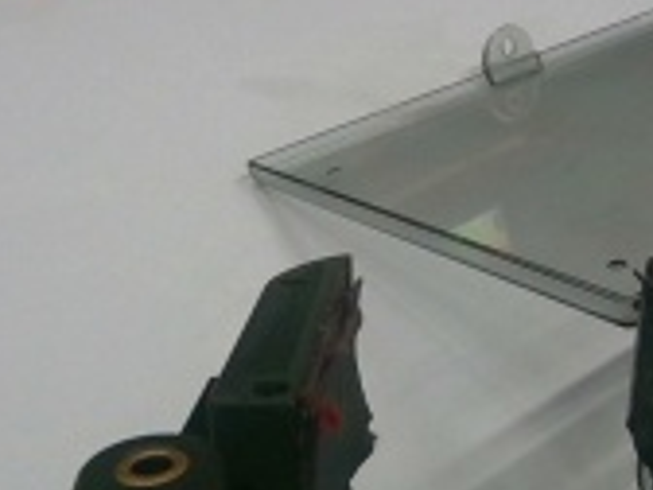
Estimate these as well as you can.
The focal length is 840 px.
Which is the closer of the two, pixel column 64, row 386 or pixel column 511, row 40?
Of pixel column 64, row 386 and pixel column 511, row 40, the lower depth value goes to pixel column 64, row 386.

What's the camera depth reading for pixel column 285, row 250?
Measured from the camera, pixel column 285, row 250 is 196 mm away.

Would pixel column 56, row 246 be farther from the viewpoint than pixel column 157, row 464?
yep

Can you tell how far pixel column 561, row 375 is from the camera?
Pixel column 561, row 375 has a depth from the camera of 161 mm.

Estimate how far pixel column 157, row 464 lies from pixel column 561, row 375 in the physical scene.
The distance of pixel column 561, row 375 from pixel column 157, row 464 is about 108 mm.

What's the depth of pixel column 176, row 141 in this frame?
The range from the camera to pixel column 176, row 141 is 234 mm.

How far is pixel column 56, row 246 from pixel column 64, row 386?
The vector from pixel column 56, row 246 to pixel column 64, row 386 has a length of 45 mm.

